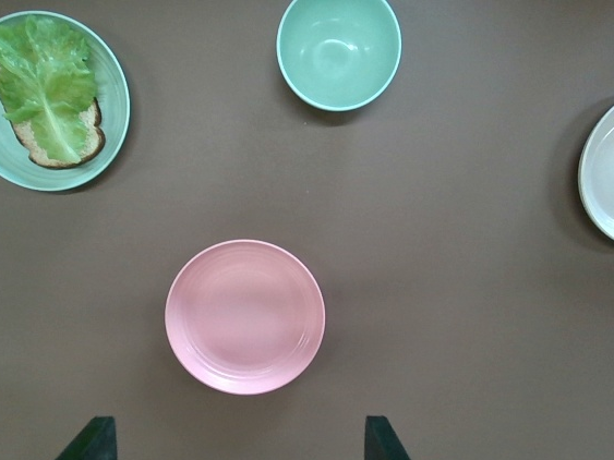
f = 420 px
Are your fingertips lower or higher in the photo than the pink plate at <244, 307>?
lower
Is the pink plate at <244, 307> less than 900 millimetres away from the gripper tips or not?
yes
